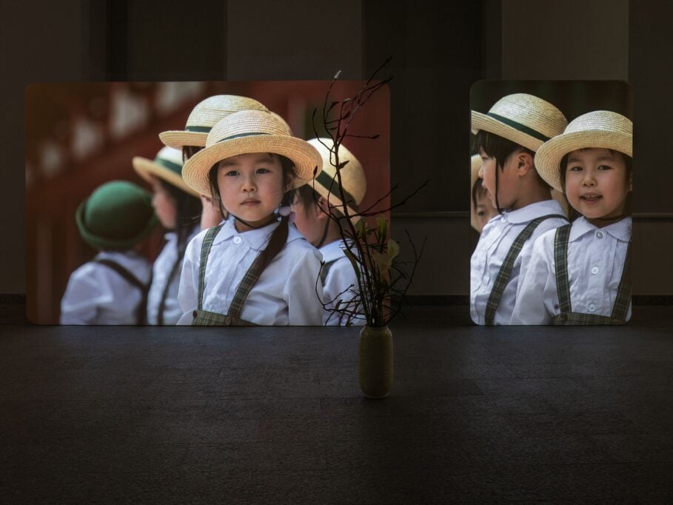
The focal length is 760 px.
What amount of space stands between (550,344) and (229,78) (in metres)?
3.73

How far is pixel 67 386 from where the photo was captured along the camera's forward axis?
370 cm

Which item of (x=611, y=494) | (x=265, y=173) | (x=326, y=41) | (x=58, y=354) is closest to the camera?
(x=611, y=494)

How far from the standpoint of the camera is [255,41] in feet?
22.2

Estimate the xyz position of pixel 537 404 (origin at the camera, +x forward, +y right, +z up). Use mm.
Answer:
(3340, 886, -669)

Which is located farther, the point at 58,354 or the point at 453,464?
the point at 58,354

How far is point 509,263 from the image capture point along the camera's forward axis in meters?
5.54

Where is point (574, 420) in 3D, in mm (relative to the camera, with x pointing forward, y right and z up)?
(3096, 972, -684)

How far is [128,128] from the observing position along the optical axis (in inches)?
219

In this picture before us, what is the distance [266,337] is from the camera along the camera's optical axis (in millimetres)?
5091

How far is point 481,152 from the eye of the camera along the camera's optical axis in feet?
18.5

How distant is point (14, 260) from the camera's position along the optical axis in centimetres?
694

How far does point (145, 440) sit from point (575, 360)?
2.55 meters

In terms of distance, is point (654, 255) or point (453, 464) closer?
point (453, 464)

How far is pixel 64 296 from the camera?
5.63 meters

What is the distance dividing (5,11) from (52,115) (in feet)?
6.29

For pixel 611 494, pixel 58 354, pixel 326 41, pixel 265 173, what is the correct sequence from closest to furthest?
pixel 611 494 < pixel 58 354 < pixel 265 173 < pixel 326 41

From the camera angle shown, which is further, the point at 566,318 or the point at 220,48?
the point at 220,48

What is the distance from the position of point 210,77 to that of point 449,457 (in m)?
5.31

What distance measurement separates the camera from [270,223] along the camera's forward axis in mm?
5454

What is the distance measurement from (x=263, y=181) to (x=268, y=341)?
1207mm

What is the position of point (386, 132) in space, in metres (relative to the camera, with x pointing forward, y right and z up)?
(5.49, 0.36, 0.87)

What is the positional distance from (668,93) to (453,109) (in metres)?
1.95
